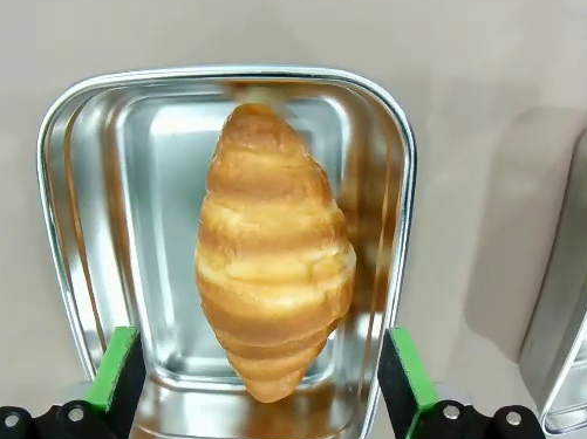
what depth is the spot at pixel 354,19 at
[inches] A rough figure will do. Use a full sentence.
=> The camera is separated from the spot at pixel 354,19 by 7 inches.
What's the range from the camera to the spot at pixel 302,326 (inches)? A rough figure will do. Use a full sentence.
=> The spot at pixel 302,326 sits 7 inches from the camera.
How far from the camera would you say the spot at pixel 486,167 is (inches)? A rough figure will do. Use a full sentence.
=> The camera is separated from the spot at pixel 486,167 by 8 inches.
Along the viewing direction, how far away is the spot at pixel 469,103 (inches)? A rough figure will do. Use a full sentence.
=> In camera coordinates, the spot at pixel 469,103 has a depth of 7 inches.
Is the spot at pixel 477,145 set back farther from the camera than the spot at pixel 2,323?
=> Nope.
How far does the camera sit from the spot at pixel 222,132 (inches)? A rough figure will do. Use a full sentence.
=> Looking through the camera, the spot at pixel 222,132 is about 6 inches away.
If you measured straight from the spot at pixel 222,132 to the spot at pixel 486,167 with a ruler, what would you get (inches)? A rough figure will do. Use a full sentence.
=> distance from the spot at pixel 222,132 to the spot at pixel 486,167 is roughly 5 inches
